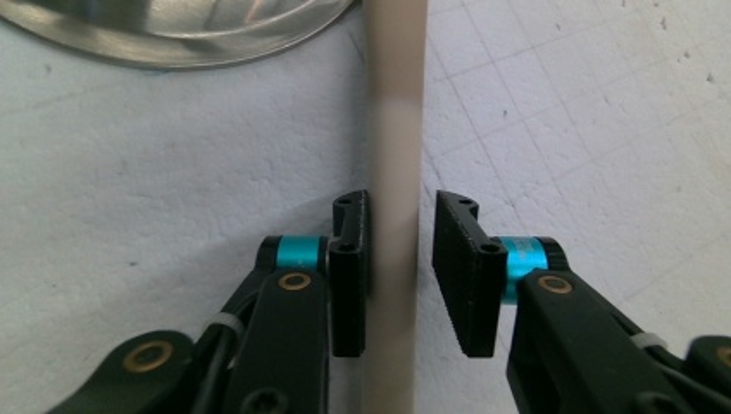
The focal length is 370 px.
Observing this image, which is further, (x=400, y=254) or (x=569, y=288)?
(x=400, y=254)

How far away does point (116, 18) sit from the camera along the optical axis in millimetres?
101

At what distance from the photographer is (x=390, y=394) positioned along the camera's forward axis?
0.085m

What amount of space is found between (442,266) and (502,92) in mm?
74

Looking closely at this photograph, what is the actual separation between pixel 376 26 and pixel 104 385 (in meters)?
0.092

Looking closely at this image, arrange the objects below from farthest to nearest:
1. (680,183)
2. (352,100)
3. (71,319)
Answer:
(680,183) → (352,100) → (71,319)

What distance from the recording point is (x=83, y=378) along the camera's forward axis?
0.286 ft

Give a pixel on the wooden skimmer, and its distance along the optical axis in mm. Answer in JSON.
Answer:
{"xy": [393, 173], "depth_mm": 91}

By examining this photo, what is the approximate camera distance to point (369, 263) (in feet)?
0.291

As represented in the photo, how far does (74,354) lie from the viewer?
88 millimetres

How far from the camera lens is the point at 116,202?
0.315ft

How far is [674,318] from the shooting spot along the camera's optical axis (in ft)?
0.414

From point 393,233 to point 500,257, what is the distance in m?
0.027

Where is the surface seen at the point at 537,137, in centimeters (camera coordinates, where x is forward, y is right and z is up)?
(12.9, 6.0, 2.4)

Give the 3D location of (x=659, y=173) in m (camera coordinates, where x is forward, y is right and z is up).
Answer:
(0.138, 0.110, 0.012)

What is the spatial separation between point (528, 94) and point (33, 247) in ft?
0.503

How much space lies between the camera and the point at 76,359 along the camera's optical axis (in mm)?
88

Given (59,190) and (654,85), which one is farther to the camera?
(654,85)
